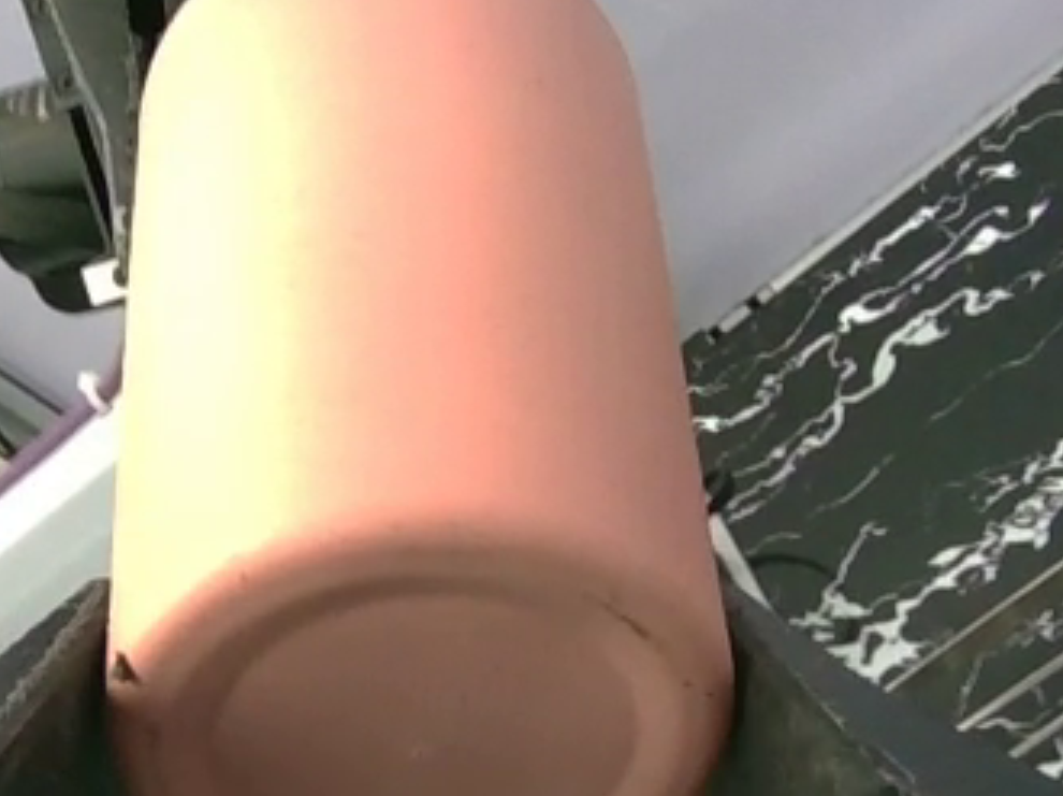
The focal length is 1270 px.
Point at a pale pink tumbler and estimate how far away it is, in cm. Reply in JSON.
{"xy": [417, 642], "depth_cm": 11.7}
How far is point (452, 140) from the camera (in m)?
0.140
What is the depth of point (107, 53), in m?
0.254
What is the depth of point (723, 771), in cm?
12.9
